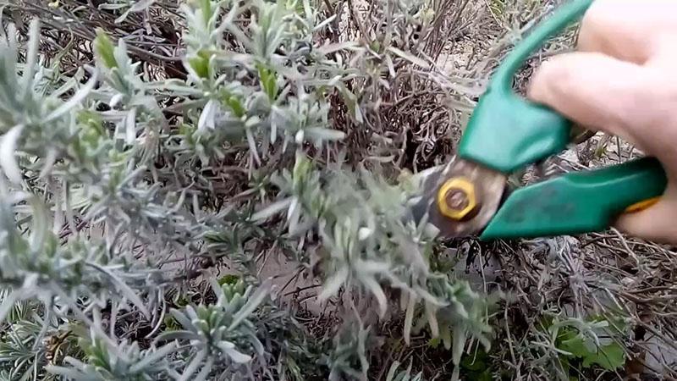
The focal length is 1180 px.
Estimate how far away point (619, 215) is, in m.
0.469
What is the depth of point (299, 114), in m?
0.478
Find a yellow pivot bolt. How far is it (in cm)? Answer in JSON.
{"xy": [457, 198], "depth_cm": 46.9}
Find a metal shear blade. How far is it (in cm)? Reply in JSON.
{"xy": [459, 197], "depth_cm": 46.9}
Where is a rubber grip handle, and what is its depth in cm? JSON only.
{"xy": [577, 201], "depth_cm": 46.8}
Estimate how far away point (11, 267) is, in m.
0.412
